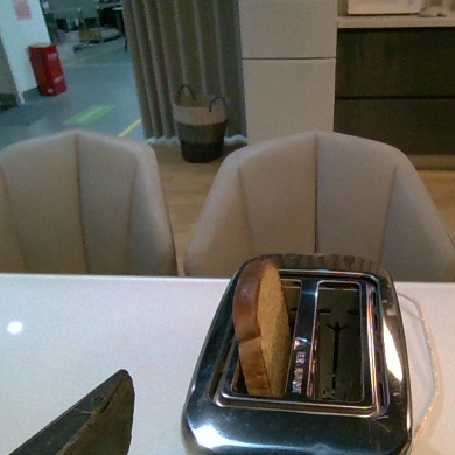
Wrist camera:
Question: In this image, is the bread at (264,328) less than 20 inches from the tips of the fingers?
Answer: yep

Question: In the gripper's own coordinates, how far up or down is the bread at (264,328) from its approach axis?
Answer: 5.1 inches down

